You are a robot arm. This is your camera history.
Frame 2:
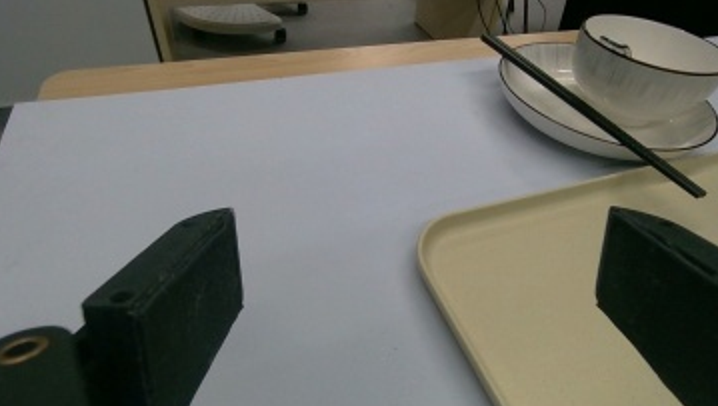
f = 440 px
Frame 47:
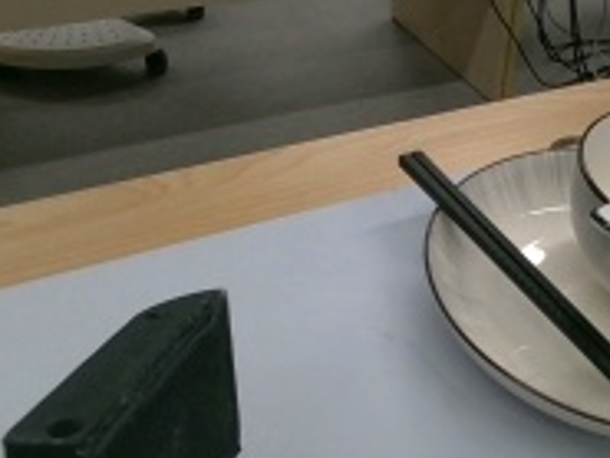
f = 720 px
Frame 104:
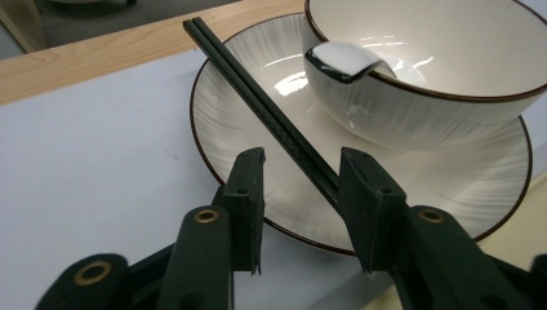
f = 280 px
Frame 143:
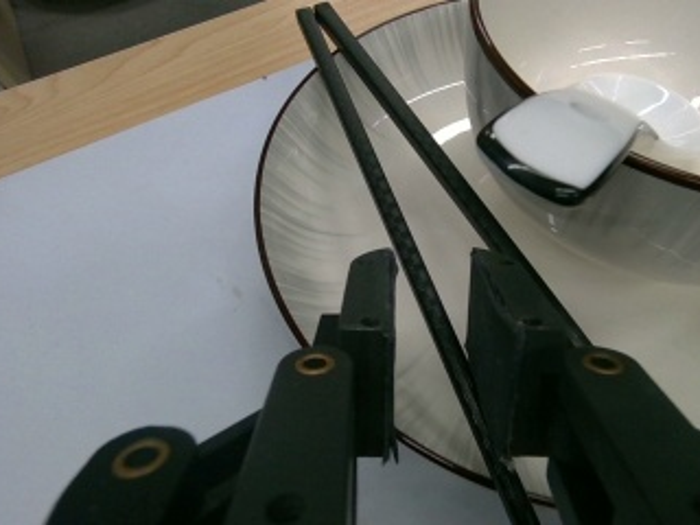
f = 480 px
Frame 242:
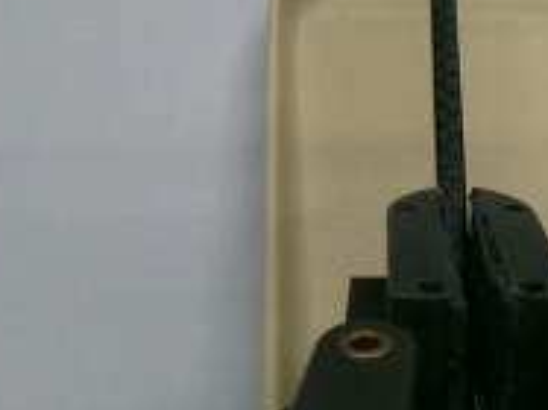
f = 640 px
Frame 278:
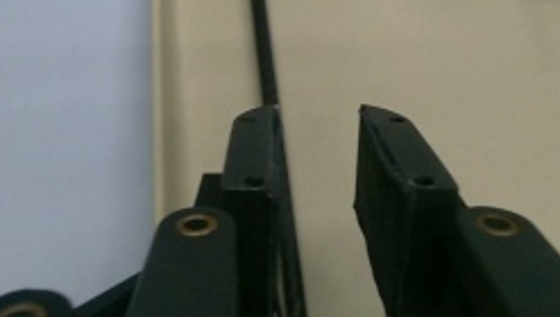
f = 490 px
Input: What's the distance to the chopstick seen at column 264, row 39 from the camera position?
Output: Roughly 6.6 in.
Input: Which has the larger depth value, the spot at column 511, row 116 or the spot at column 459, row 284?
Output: The spot at column 511, row 116.
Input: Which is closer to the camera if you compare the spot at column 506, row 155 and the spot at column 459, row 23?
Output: The spot at column 506, row 155.
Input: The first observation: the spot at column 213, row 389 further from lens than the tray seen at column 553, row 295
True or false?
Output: False.
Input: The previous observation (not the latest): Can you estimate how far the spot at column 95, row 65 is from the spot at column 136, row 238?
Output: Roughly 2.5 in.
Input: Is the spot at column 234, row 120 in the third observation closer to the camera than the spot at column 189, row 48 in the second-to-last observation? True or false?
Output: True.
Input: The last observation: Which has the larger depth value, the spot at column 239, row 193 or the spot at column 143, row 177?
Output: The spot at column 143, row 177.
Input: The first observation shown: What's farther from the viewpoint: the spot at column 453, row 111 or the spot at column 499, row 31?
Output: The spot at column 499, row 31.
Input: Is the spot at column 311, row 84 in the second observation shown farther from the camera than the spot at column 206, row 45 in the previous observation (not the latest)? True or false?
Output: True.
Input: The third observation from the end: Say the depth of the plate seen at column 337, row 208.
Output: Roughly 6.2 in.
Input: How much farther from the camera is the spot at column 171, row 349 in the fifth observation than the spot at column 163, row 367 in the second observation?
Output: 2.4 in.
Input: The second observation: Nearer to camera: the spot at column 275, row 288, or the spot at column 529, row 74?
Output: The spot at column 275, row 288.
